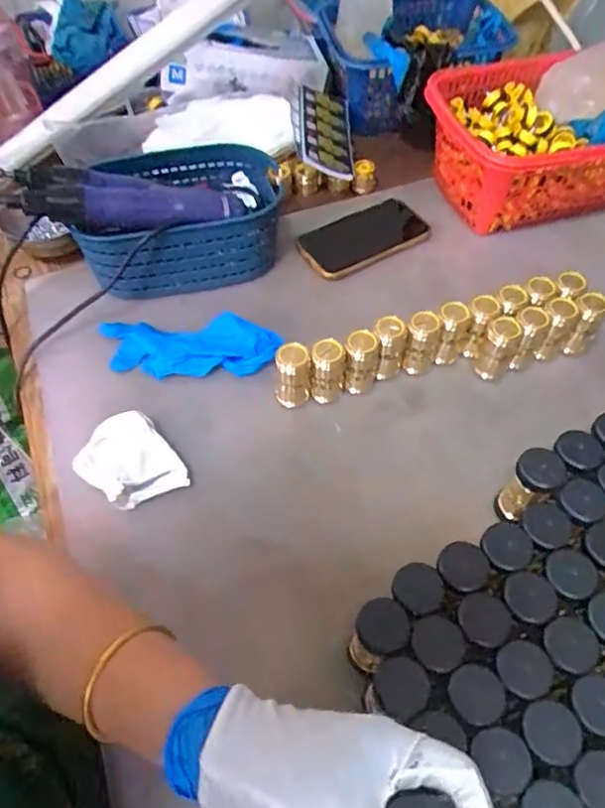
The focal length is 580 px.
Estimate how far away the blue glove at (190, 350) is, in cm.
59.7
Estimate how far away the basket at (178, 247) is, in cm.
65.3
